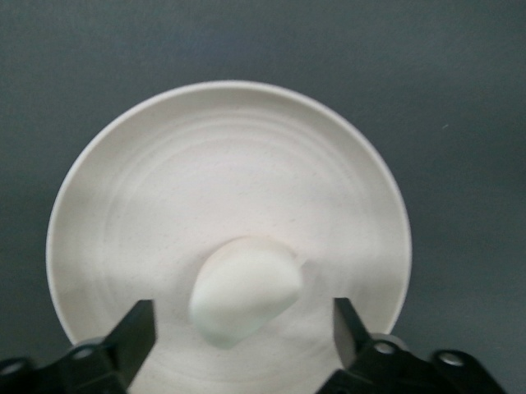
How far away does the small off-white half-round bun at <244, 289> sit from the point where this was shot in inches? Number only. 7.4
What three-part shift, in the hand's frame, reaches the round cream-white plate at <147, 205> in inches? left by 2.4, up by 2.2, forward by 1.2
To center the small off-white half-round bun at <244, 289> on the gripper's axis, what sideways and vertical motion is required in inches? left by 0.1, up by 0.3
